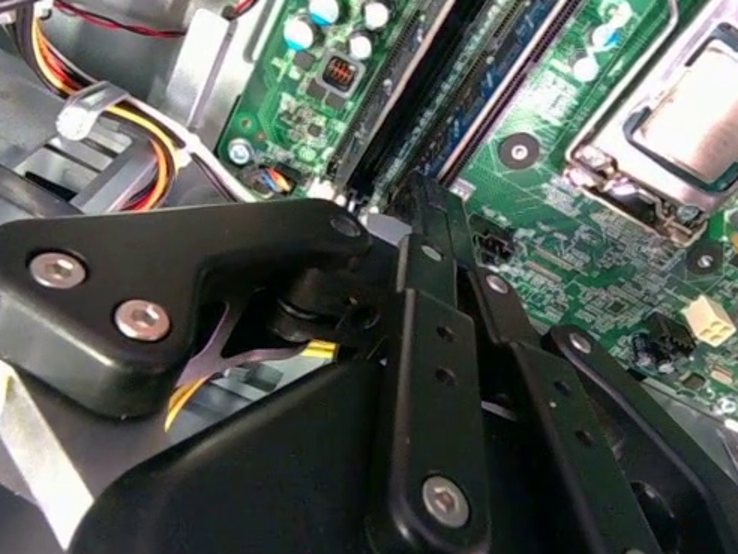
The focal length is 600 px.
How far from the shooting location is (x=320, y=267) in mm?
111

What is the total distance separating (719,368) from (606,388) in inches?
5.47

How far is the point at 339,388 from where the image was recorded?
8.5 centimetres

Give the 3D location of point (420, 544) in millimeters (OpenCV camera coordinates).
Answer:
(5, 27, 62)

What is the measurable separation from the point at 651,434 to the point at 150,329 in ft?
0.277

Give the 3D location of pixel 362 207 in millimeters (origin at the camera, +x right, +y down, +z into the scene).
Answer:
(-2, -21, 180)

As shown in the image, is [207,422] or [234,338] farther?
[207,422]

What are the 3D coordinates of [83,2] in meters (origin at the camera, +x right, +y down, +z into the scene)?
(-0.086, -0.082, 0.175)

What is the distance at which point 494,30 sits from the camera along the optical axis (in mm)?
153

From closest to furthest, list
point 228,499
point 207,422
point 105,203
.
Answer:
point 228,499, point 105,203, point 207,422

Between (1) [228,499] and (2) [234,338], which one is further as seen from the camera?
(2) [234,338]

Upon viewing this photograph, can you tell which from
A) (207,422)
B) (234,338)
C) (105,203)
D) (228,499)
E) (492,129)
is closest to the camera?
(228,499)

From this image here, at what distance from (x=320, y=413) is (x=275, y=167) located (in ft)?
0.394

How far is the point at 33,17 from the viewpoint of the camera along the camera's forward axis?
132 mm

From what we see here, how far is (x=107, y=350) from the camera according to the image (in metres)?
0.070

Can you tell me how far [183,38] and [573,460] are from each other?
0.161 meters

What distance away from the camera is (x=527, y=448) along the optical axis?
0.297 ft

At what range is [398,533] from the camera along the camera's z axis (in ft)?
0.208

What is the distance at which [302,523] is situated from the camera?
0.065 meters

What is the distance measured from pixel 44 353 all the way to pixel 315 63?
0.118 metres

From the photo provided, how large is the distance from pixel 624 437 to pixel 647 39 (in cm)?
10.8

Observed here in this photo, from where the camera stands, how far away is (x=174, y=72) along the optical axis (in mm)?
176

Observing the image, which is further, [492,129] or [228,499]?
[492,129]
